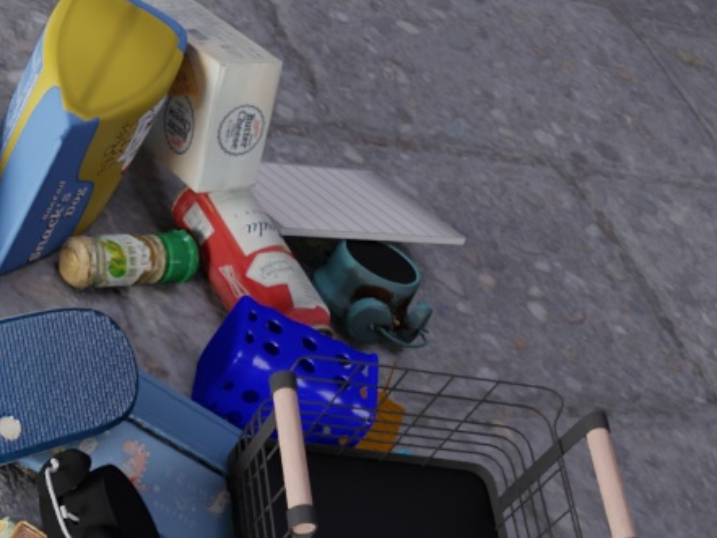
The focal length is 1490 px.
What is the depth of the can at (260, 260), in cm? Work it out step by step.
Endpoints: (181, 192), (330, 328)
Physical span ~ 16.1 cm
Apparent span = sqrt((330 - 181)**2 + (328 - 192)**2) = 202 px
Depth = focal length * physical span / apparent span = 1490 * 16.1 / 202 = 118.8 cm
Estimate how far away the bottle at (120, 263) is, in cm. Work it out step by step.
Endpoints: (58, 264), (199, 254)
Physical span ~ 10.9 cm
Apparent span = sqrt((199 - 58)**2 + (264 - 254)**2) = 141 px
Depth = focal length * physical span / apparent span = 1490 * 10.9 / 141 = 115.2 cm
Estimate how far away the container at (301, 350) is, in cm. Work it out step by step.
Endpoints: (206, 345), (374, 422)
Physical span ~ 13.7 cm
Apparent span = sqrt((374 - 206)**2 + (422 - 345)**2) = 185 px
Depth = focal length * physical span / apparent span = 1490 * 13.7 / 185 = 110.3 cm
